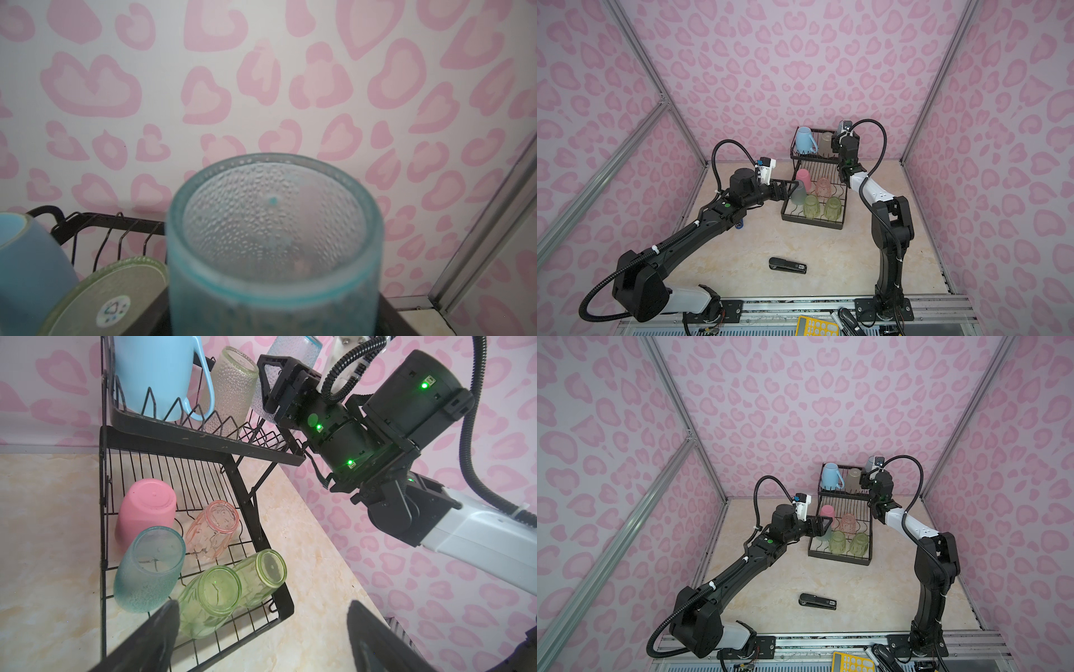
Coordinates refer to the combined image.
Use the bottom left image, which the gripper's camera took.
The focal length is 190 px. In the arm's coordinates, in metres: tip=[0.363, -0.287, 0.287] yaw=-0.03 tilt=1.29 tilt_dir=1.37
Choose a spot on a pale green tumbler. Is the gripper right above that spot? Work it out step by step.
Pale green tumbler: pixel (232, 388)
Where the gripper would land: (153, 671)
Offset right in the image ≈ -0.044 m (measured in the arm's xy plane; from this camera angle, the point appears right of the landing spot)
Offset up in the image ≈ 0.254 m
Image right, in the arm's axes = (cos(yaw), sin(yaw)) = (cos(-0.03), sin(-0.03)) = (1.000, -0.030)
Image up, in the arm's axes = (-sin(yaw), cos(yaw)) = (0.030, 1.000)
Move = offset right × image right + offset up × image up = -0.044 × (1.000, -0.030) + 0.254 × (0.030, 1.000) = (-0.036, 0.255) m
New position = tip + move = (0.363, -0.287) + (-0.036, 0.255) = (0.327, -0.032) m
Length of the move = √((-0.036)² + 0.255²) = 0.258 m
Lined up (within 0.02 m)? 0.258 ≥ 0.02, so no
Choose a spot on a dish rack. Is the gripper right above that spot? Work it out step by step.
Dish rack: pixel (246, 499)
Where the gripper would land: (153, 671)
Offset right in the image ≈ 0.089 m
Offset up in the image ≈ 0.304 m
Image right, in the arm's axes = (cos(yaw), sin(yaw)) = (cos(-0.03), sin(-0.03)) = (1.000, -0.030)
Image up, in the arm's axes = (-sin(yaw), cos(yaw)) = (0.030, 1.000)
Move = offset right × image right + offset up × image up = 0.089 × (1.000, -0.030) + 0.304 × (0.030, 1.000) = (0.098, 0.301) m
New position = tip + move = (0.363, -0.287) + (0.098, 0.301) = (0.461, 0.014) m
Length of the move = √(0.098² + 0.301²) = 0.317 m
Lined up (within 0.02 m)? 0.317 ≥ 0.02, so no
